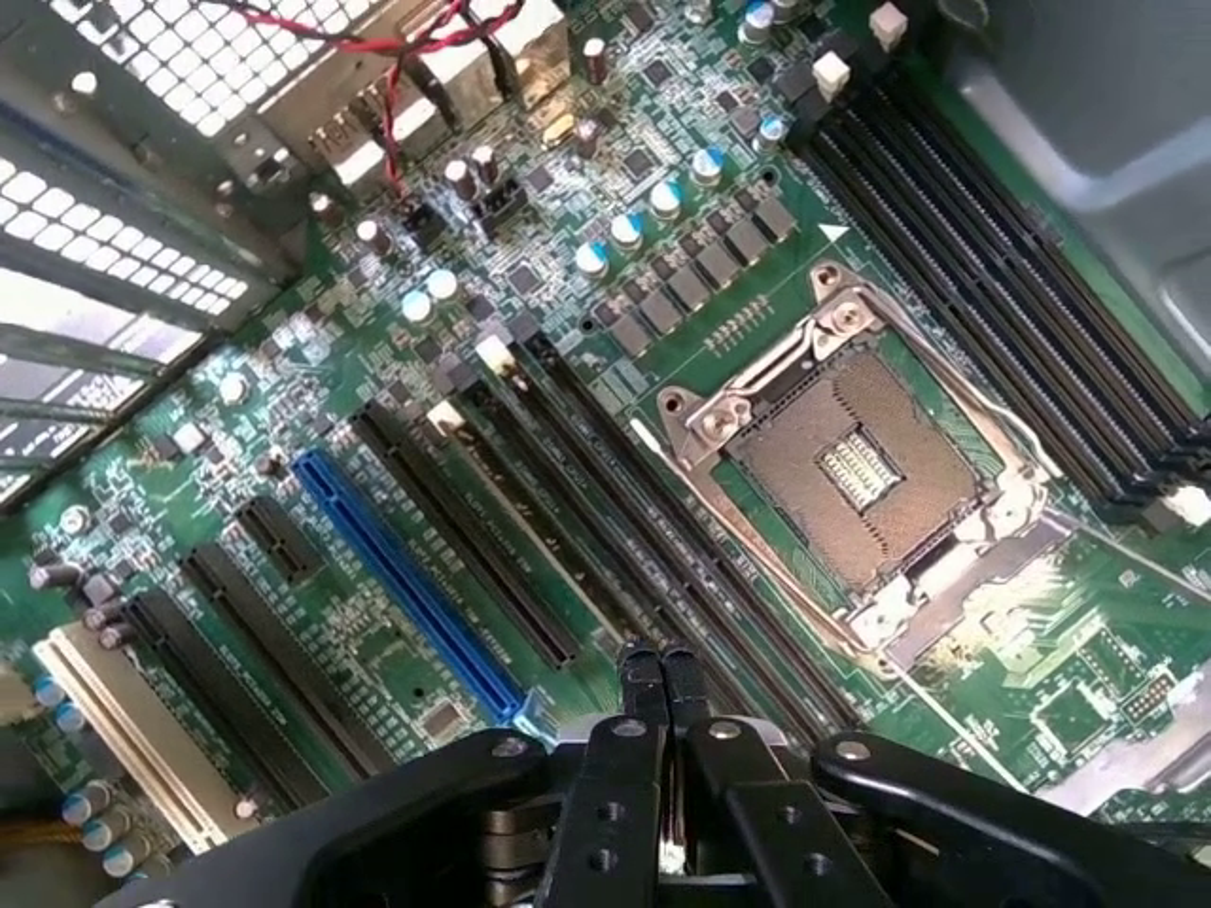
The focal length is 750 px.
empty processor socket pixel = (861, 464)
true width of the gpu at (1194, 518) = not visible
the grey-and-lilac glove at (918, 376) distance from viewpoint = not in frame
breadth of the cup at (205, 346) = cup not visible
